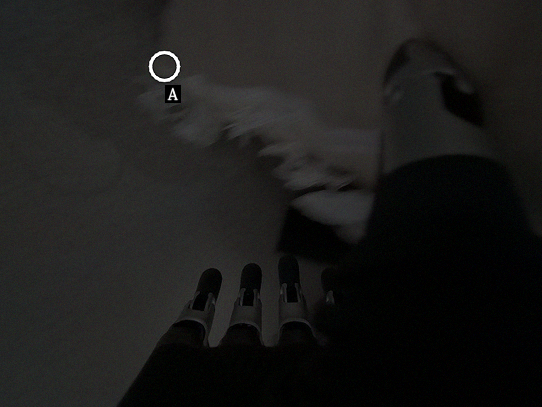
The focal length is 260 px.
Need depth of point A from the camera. 240 mm
